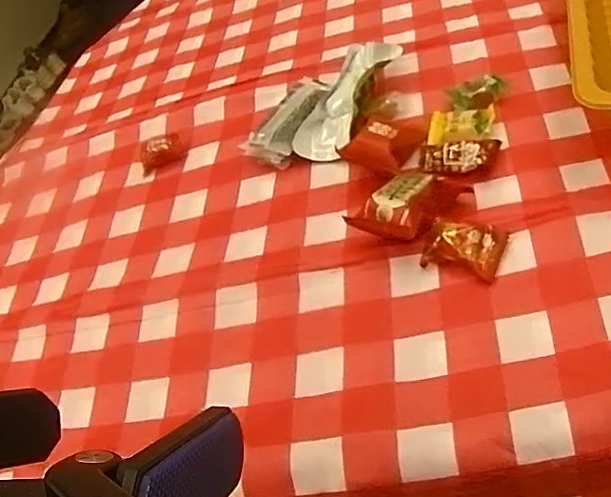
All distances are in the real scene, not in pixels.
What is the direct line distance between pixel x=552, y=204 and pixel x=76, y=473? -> Around 0.360 m.
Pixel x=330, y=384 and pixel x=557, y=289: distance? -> Around 0.131 m.
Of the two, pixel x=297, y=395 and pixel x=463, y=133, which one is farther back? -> Pixel x=463, y=133.
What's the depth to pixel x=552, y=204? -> Around 0.399 m.
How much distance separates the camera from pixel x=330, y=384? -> Around 0.374 m.
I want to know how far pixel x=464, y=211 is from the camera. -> Around 0.426 m.
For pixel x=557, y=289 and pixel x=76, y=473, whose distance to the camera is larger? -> Pixel x=557, y=289.
